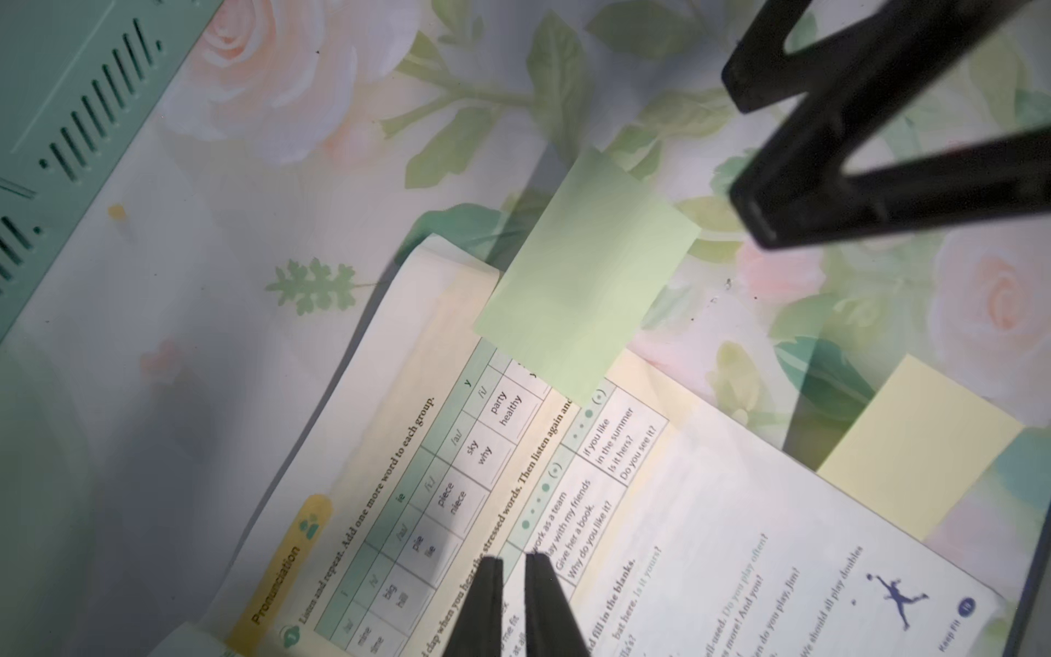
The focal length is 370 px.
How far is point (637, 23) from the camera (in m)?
0.159
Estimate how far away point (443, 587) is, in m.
0.139
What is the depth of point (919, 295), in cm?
15.8
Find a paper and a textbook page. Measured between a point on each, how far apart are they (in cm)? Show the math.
Paper: at (607, 245), depth ~ 15.2 cm
Textbook page: at (713, 553), depth ~ 14.3 cm
Difference across the image ~ 12.1 cm
Depth difference = 15.2 - 14.3 = 0.9 cm
Straight-line distance = sqrt(difference across the image**2 + depth difference**2) = sqrt(12.1**2 + 0.9**2) = 12.1 cm
